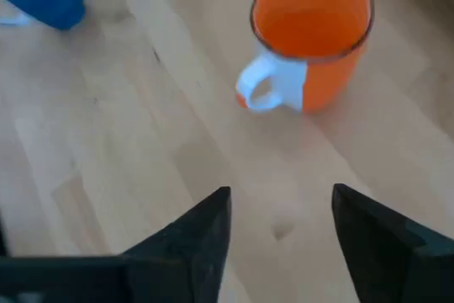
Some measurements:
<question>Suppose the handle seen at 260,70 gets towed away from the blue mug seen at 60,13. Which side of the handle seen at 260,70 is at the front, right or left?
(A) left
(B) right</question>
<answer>(B)</answer>
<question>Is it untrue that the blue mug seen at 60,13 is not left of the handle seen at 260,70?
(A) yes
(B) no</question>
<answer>(A)</answer>
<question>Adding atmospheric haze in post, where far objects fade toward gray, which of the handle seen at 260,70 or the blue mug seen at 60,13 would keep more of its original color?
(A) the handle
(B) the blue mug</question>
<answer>(A)</answer>
